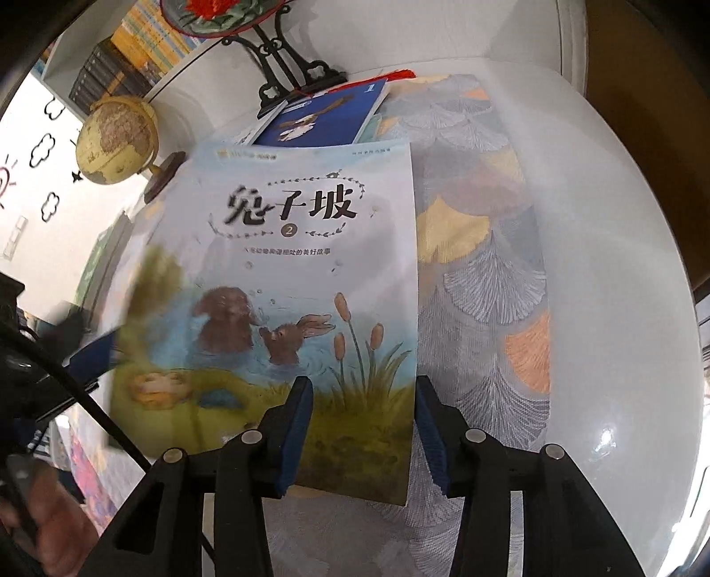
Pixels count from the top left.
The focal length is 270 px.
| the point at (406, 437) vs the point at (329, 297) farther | point at (329, 297) |
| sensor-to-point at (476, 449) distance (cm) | 6.6 |
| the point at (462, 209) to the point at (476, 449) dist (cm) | 12.5 |
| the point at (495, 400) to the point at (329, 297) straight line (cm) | 9.6 |
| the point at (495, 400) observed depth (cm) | 10.4 |
